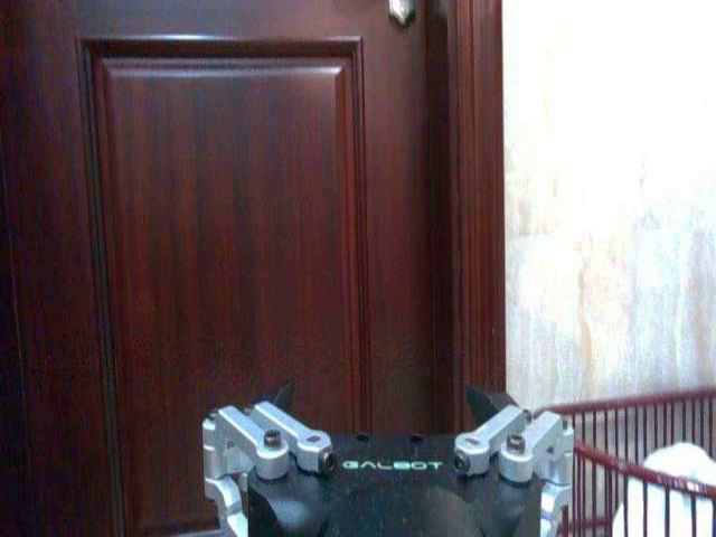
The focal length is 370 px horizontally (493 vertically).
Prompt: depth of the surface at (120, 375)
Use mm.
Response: About 599 millimetres

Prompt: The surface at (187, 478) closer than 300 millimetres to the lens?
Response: No

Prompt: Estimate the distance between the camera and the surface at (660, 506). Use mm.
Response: About 400 millimetres

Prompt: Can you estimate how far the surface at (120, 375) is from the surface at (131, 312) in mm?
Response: About 81 millimetres

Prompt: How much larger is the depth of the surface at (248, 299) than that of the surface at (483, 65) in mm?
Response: About 92 millimetres

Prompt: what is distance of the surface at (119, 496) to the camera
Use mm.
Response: About 608 millimetres

